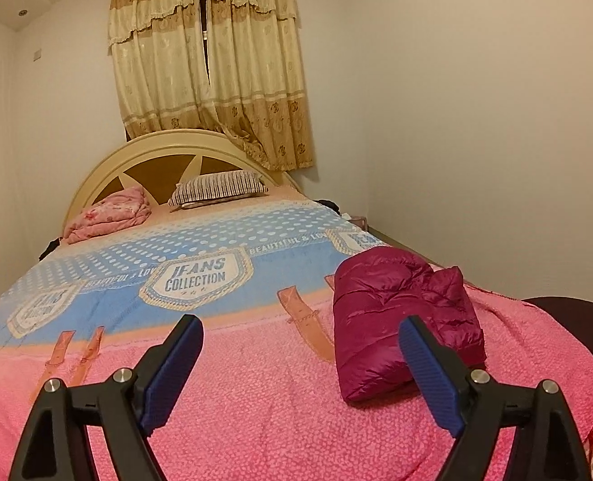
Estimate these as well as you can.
Prompt: Need depth of pixel <265, 125> from the camera. (in feet) Tell me briefly.
Response: Approximately 6.2 feet.

Prompt: Which is nearest the camera out of the spot at pixel <111, 215> and the magenta puffer jacket at pixel <372, 322>? Tell me briefly.
Response: The magenta puffer jacket, it seems.

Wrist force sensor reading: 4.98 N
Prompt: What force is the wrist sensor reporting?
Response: 4.98 N

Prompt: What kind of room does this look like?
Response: A bedroom

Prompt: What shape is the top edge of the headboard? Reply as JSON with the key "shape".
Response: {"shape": "arched"}

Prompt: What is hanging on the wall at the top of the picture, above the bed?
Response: Beige patterned curtains

